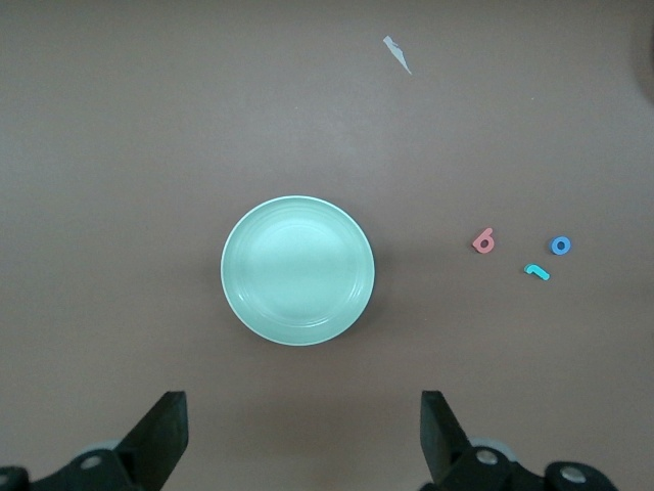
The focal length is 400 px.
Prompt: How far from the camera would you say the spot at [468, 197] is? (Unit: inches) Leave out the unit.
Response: 20.6

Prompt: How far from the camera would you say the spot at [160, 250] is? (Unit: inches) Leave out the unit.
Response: 21.0

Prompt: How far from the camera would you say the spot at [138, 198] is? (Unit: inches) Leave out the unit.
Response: 20.5

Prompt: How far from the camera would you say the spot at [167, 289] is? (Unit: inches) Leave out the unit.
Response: 21.3

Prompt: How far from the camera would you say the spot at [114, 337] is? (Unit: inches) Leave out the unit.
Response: 21.7

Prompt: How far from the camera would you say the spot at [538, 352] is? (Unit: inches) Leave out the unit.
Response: 21.8

